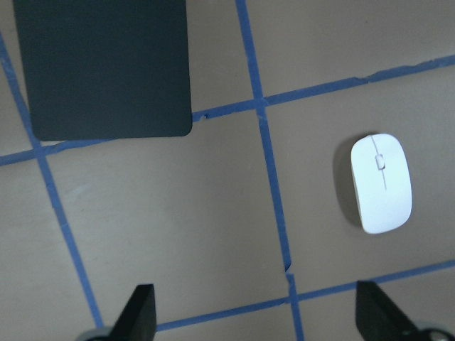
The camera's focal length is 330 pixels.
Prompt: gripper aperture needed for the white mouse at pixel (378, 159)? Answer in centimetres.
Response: About 5.9 cm

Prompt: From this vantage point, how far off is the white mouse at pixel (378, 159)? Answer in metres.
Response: About 0.345 m

